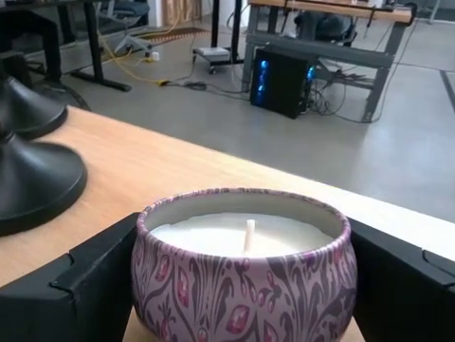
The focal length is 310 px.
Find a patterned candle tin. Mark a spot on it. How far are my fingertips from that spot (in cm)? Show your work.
Where the fingertips would meet: at (242, 224), depth ≈ 10.9 cm
Patterned candle tin: at (245, 261), depth ≈ 6.5 cm
Forward = object depth − fingertip depth = 6.5 − 10.9 = -4.4 cm
Right of the fingertips ≈ -0.4 cm
Down from the fingertips ≈ 0.0 cm
Total distance = √(forward² + right² + down²) = √((-4.4)² + (-0.4)² + 0.0²) = 4.4 cm
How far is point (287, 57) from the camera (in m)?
2.362
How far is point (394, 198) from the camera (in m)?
1.782
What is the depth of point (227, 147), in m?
2.138
